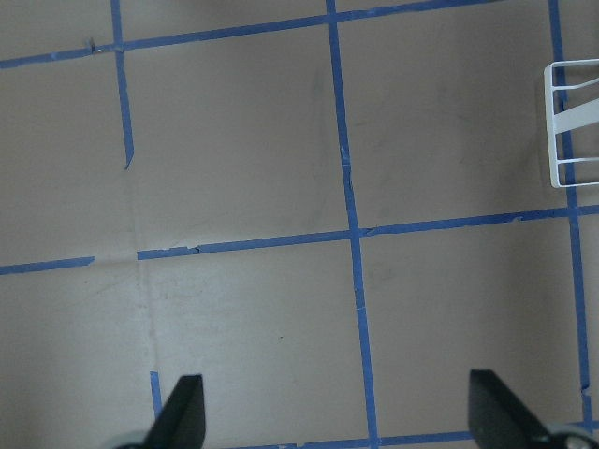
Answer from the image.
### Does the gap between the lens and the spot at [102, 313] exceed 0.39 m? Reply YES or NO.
YES

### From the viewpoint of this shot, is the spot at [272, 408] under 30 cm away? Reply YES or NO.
NO

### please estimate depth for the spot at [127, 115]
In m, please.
Looks like 0.497 m.

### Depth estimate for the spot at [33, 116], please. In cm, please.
The camera is 50.4 cm from the spot at [33, 116].

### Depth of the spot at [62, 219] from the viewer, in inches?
About 20.0 in.

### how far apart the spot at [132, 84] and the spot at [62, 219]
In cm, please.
Best guess: 17.6 cm.

